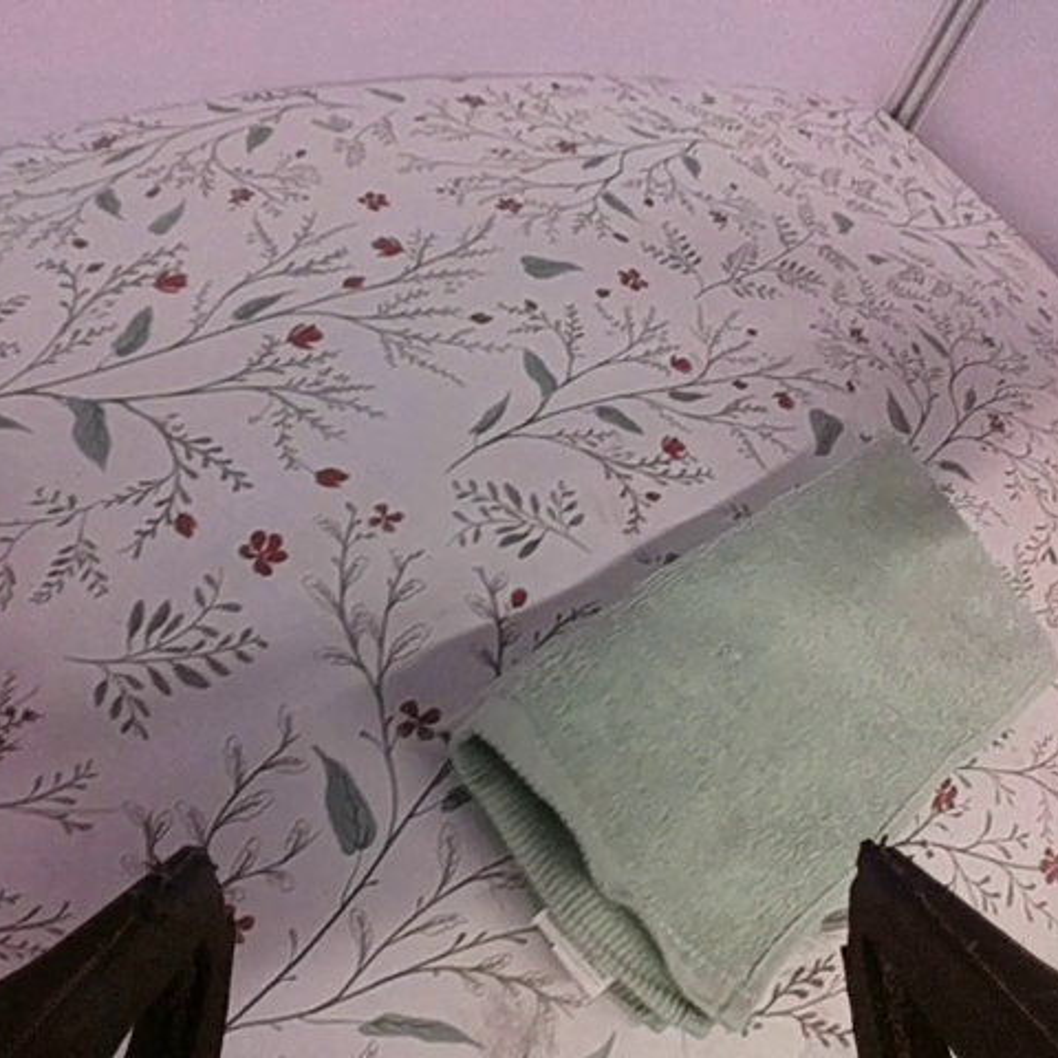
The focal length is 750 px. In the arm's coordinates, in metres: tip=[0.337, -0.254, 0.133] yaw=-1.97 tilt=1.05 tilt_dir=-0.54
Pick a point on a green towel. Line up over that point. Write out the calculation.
Green towel: pixel (686, 765)
Spot straight below the gripper: (432, 929)
Error right in the image ≈ 0.074 m
Error up in the image ≈ 0.051 m
Image right, in the arm's axes = (cos(yaw), sin(yaw)) = (cos(-1.97), sin(-1.97)) = (-0.389, -0.921)
Image up, in the arm's axes = (-sin(yaw), cos(yaw)) = (0.921, -0.389)
Move = error right * image right + error up * image up = 0.074 * (-0.389, -0.921) + 0.051 * (0.921, -0.389) = (0.018, -0.088) m
Goal = tip + move = (0.337, -0.254) + (0.018, -0.088) = (0.355, -0.342) m
Distance to move = sqrt(0.018^2 + (-0.088)^2) = 0.090 m
Already lined up (within 0.02 m)? 0.090 >= 0.02, so no
